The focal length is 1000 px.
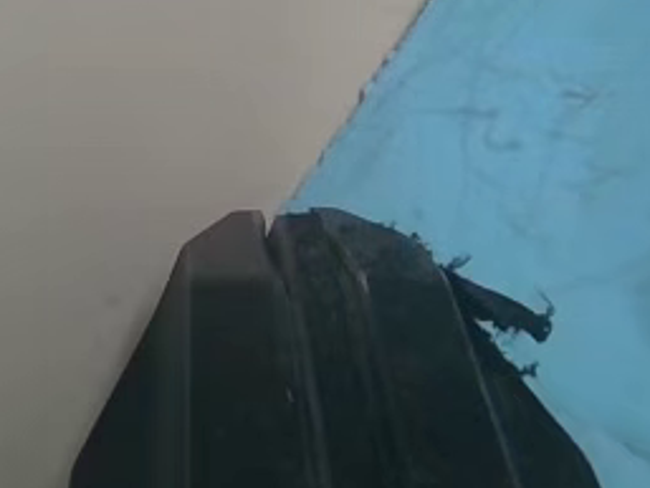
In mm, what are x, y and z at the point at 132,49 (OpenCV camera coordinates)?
(-23, -23, 114)

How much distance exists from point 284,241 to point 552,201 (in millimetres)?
37

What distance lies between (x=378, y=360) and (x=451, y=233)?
0.036 m

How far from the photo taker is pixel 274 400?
0.065 meters

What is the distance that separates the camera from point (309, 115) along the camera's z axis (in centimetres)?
11.1

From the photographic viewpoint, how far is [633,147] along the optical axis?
0.108m

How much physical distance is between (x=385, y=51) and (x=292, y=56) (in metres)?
0.011

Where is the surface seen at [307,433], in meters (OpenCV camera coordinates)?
(-0.001, 0.012, 0.063)

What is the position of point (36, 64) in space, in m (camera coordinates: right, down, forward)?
(-0.034, -0.021, 0.112)

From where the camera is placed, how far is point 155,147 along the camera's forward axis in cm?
10.9

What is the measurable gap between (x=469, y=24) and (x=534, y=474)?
64 millimetres

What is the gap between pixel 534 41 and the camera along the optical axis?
0.114m

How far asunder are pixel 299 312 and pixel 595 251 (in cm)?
4.2

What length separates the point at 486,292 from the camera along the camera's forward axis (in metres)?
0.098

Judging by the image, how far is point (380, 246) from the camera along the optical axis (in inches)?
3.08

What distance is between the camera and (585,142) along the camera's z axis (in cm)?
10.8

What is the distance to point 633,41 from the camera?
0.114 meters
